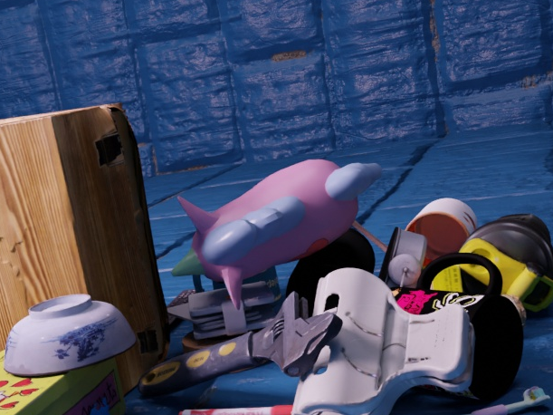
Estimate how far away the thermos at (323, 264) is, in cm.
91.0
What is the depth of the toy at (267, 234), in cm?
83.4
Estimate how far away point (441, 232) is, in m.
1.002
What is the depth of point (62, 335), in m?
0.684
